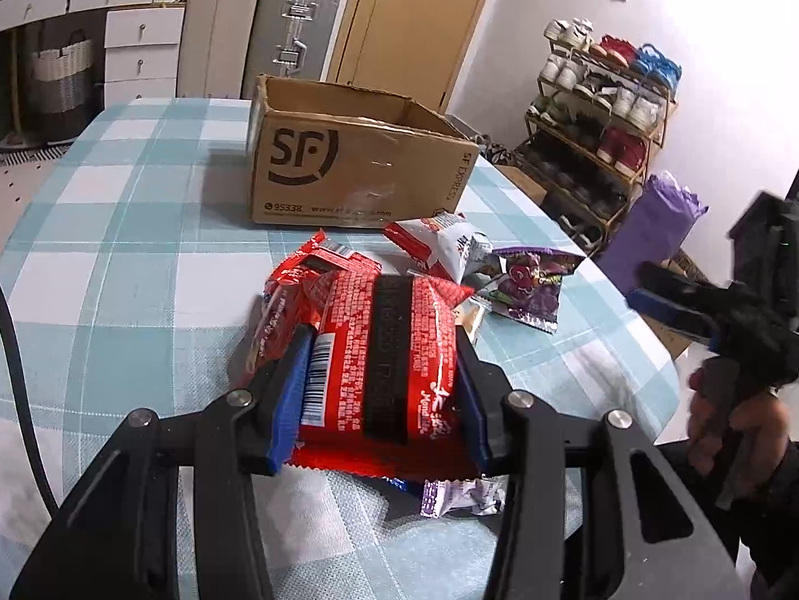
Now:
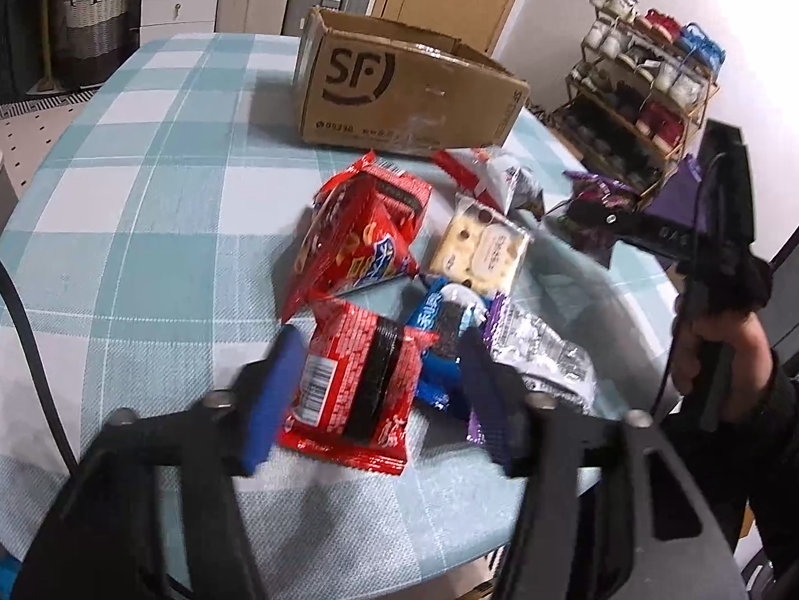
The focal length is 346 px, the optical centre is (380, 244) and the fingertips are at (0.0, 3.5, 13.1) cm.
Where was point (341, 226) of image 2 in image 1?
[288, 321]
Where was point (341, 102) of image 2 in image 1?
[288, 182]
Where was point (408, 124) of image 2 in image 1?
[357, 199]
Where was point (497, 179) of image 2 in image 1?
[449, 250]
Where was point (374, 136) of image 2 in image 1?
[324, 213]
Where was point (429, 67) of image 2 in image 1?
[374, 139]
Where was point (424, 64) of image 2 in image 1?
[368, 137]
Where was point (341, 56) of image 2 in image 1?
[284, 136]
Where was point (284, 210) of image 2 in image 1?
[236, 299]
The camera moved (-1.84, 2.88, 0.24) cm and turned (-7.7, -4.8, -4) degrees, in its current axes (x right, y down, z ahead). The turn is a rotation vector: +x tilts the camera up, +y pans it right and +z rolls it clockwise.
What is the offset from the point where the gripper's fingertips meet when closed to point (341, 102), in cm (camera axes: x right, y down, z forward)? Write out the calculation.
In image 1: (288, 182)
Lens distortion: too large to triangulate
Depth by eye ≈ 30.5 cm
Right of the camera ≈ -3.7 cm
Down from the camera ≈ -13.3 cm
Offset = (right, down, depth) - fingertips = (-3.7, -13.3, 30.5) - (0.0, 3.5, 13.1) = (-3.7, -16.8, 17.4) cm
Is that point where the fingertips would close? no
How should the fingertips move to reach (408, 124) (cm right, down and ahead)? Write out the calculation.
In image 1: (357, 199)
Lens distortion: too large to triangulate
Depth by eye ≈ 33.8 cm
Right of the camera ≈ 2.8 cm
Down from the camera ≈ -12.2 cm
Offset = (right, down, depth) - fingertips = (2.8, -12.2, 33.8) - (0.0, 3.5, 13.1) = (2.8, -15.7, 20.7) cm
Is that point where the fingertips would close? no
